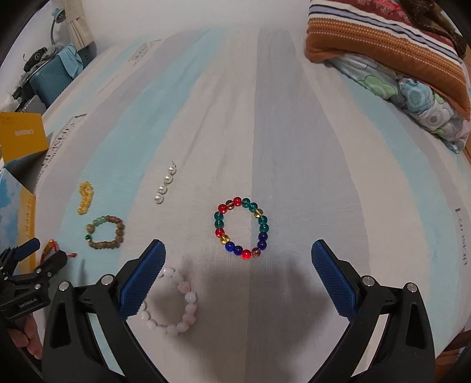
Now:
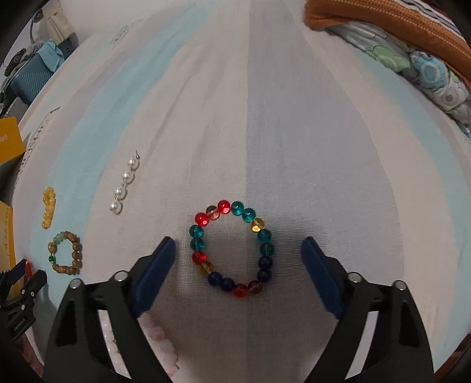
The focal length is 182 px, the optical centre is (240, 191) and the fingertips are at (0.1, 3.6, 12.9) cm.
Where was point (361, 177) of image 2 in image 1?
[333, 187]
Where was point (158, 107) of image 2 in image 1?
[187, 129]
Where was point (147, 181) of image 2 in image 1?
[183, 182]
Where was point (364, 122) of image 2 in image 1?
[342, 146]
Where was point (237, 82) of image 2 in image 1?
[246, 115]
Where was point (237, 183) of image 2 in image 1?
[246, 188]
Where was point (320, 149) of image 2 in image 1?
[304, 167]
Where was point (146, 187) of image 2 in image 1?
[183, 187]
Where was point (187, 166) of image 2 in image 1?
[213, 175]
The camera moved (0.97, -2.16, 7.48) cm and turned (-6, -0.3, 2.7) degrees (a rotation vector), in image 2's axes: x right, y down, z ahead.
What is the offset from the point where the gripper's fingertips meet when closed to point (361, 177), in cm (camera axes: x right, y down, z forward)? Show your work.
Same point in image 1: (333, 187)
Lens distortion: too large to triangulate
Depth ≈ 14.4 cm
Right of the camera ≈ 11.5 cm
Down from the camera ≈ -1.4 cm
Offset = (right, down, depth) - fingertips = (11.5, -1.4, 14.4) - (0.1, 3.6, 12.9) = (11.4, -5.0, 1.5) cm
Between the fingers? no
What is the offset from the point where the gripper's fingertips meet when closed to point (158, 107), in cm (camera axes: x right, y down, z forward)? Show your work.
Same point in image 1: (187, 129)
Lens distortion: too large to triangulate
Depth ≈ 18.8 cm
Right of the camera ≈ -9.9 cm
Down from the camera ≈ -10.3 cm
Offset = (right, down, depth) - fingertips = (-9.9, -10.3, 18.8) - (0.1, 3.6, 12.9) = (-10.0, -13.9, 5.9) cm
Between the fingers? no
